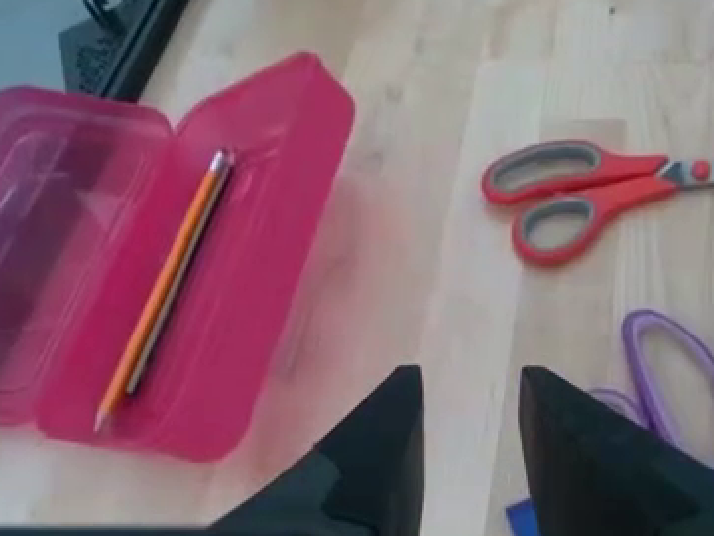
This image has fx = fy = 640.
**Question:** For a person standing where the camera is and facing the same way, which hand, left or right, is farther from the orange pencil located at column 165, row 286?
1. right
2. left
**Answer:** 1

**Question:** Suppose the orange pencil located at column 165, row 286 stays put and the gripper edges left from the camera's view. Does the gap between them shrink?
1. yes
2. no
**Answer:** 1

